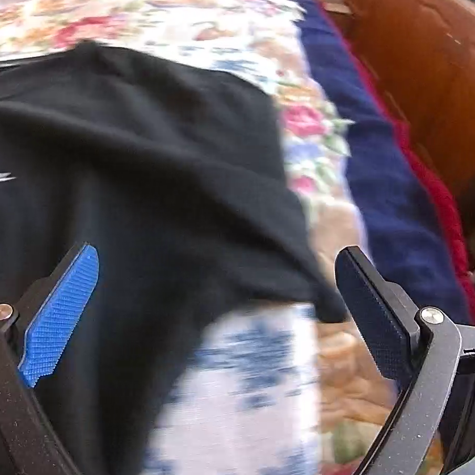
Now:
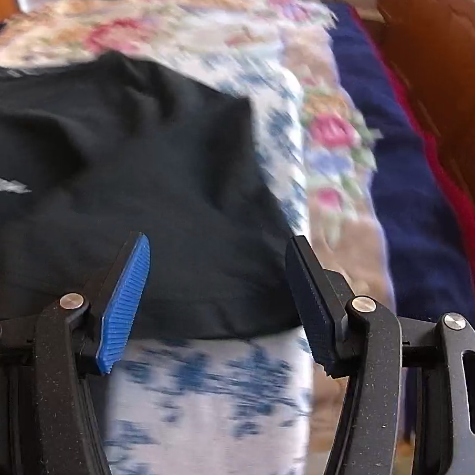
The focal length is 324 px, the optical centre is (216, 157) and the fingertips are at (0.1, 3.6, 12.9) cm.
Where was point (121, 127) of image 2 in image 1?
[103, 115]
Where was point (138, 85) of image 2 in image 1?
[118, 73]
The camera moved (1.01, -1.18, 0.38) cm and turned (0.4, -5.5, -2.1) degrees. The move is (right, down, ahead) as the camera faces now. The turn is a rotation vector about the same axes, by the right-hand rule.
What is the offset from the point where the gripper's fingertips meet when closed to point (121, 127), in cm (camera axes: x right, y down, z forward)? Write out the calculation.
Same point in image 1: (103, 115)
Lens distortion: too large to triangulate
Estimated depth ≈ 23.9 cm
Right of the camera ≈ -7.3 cm
Down from the camera ≈ -2.2 cm
From the fingertips = (right, down, depth) − fingertips = (-7.3, -2.2, 23.9) − (0.1, 3.6, 12.9) = (-7.4, -5.8, 11.0) cm
If I closed now, would that point be between the fingertips? no
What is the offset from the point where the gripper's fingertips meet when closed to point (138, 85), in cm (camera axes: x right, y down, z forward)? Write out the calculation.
Same point in image 1: (118, 73)
Lens distortion: too large to triangulate
Estimated depth ≈ 28.3 cm
Right of the camera ≈ -7.1 cm
Down from the camera ≈ -6.5 cm
From the fingertips = (right, down, depth) − fingertips = (-7.1, -6.5, 28.3) − (0.1, 3.6, 12.9) = (-7.2, -10.1, 15.4) cm
If I closed now, would that point be between the fingertips? no
